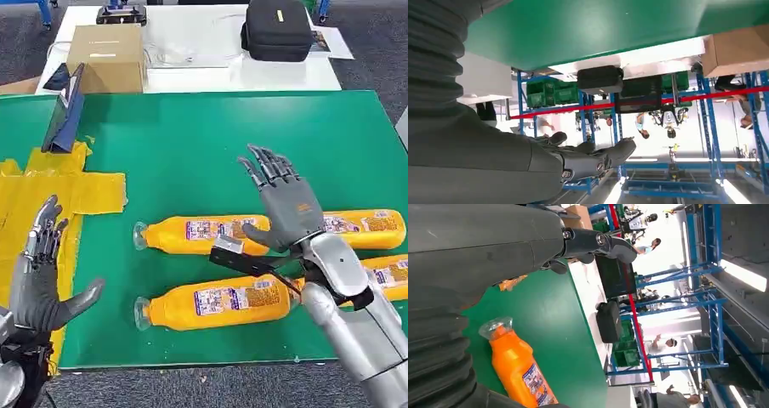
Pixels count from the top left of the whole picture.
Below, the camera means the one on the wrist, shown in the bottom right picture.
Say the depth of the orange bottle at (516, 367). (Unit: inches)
13.2 in
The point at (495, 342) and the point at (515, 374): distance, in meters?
0.070 m
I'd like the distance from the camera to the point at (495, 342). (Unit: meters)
0.338 m
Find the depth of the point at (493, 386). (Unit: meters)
0.359 m
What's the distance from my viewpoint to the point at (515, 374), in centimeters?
33.4 cm
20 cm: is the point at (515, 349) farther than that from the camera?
Yes
